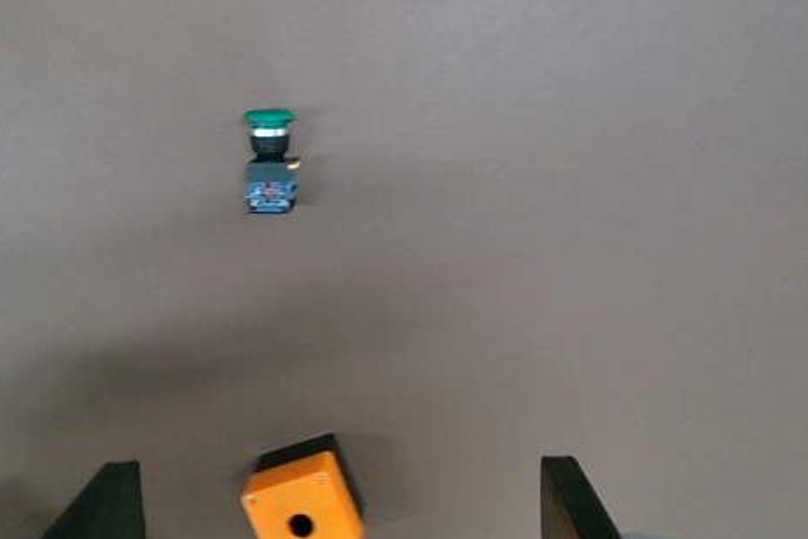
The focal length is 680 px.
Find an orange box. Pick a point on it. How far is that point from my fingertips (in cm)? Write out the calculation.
Where the fingertips would meet: pixel (342, 469), depth ≈ 16.4 cm
Orange box: pixel (299, 496), depth ≈ 52.8 cm
Forward = object depth - fingertip depth = 52.8 - 16.4 = 36.4 cm
Right of the fingertips ≈ -5.7 cm
Down from the fingertips ≈ 15.4 cm
Distance = √(forward² + right² + down²) = √(36.4² + (-5.7)² + 15.4²) = 39.9 cm
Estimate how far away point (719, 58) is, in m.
0.513
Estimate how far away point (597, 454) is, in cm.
58.0
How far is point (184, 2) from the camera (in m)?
0.522
